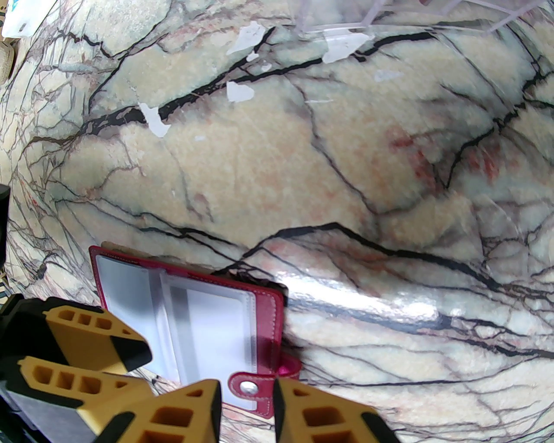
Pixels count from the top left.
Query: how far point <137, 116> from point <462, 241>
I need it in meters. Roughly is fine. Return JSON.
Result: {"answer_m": 0.19}
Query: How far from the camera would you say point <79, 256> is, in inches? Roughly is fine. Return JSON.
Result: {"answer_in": 9}
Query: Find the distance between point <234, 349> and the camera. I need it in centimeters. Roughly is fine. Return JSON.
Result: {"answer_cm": 16}
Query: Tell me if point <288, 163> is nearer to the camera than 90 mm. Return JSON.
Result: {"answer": false}
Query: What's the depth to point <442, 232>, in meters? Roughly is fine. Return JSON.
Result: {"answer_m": 0.10}
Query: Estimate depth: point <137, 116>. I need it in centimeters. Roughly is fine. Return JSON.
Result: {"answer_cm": 16}
